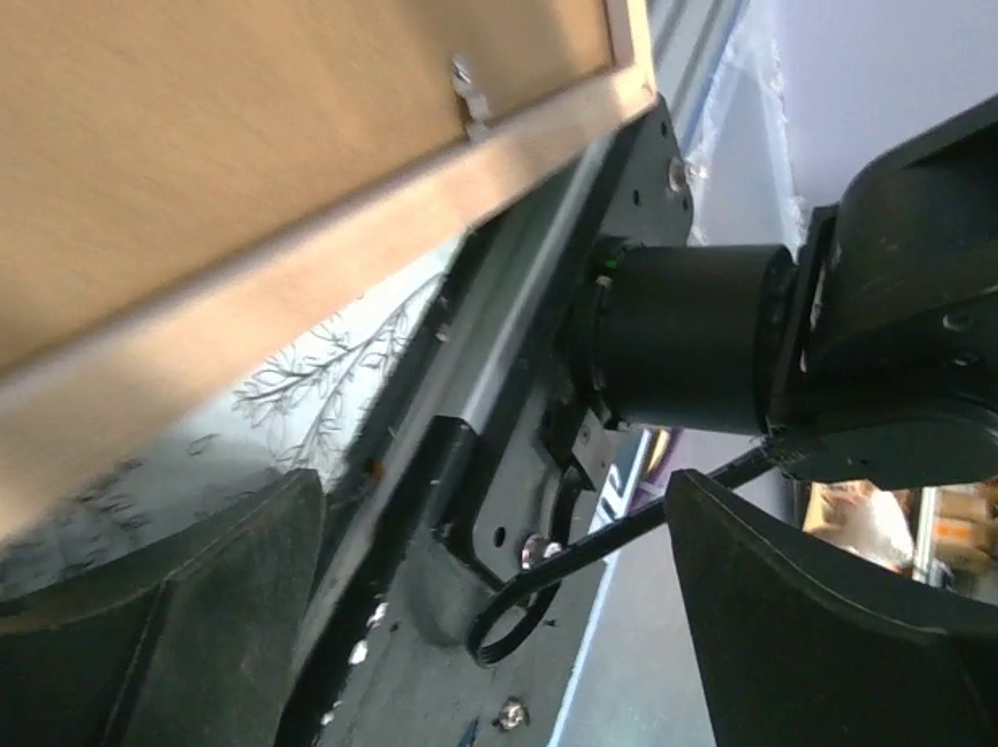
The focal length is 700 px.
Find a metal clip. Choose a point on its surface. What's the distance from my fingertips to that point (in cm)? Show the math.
Where the fingertips would meet: pixel (496, 477), depth ≈ 14.9 cm
Metal clip: pixel (461, 81), depth ≈ 18.2 cm
Ahead = object depth - fingertip depth = 18.2 - 14.9 = 3.3 cm
Right of the fingertips ≈ -1.0 cm
Down from the fingertips ≈ -10.0 cm
Straight-line distance = √(ahead² + right² + down²) = √(3.3² + (-1.0)² + (-10.0)²) = 10.6 cm
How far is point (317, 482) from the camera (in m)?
0.146
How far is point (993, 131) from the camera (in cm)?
16.2
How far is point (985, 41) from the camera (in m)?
0.419
